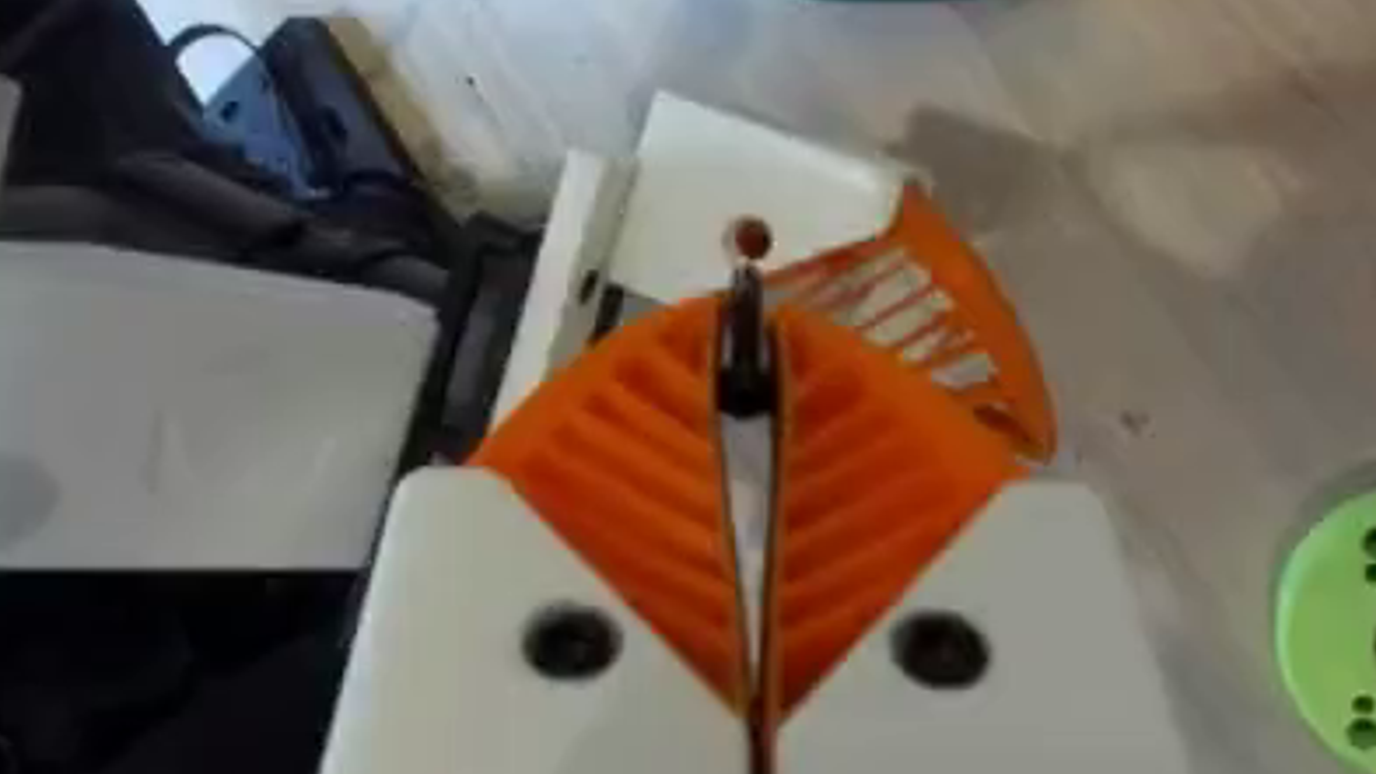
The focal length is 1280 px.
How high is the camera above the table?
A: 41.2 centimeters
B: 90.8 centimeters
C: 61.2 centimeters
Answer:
A
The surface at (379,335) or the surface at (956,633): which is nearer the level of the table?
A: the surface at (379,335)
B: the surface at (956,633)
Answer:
A
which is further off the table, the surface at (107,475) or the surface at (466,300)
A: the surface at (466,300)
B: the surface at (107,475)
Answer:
B
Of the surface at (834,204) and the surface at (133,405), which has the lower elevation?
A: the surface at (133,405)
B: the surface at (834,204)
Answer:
B
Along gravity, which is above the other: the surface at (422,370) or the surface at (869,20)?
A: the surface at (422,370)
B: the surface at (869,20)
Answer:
A
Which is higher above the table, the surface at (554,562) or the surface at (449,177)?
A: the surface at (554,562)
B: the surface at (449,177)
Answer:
A
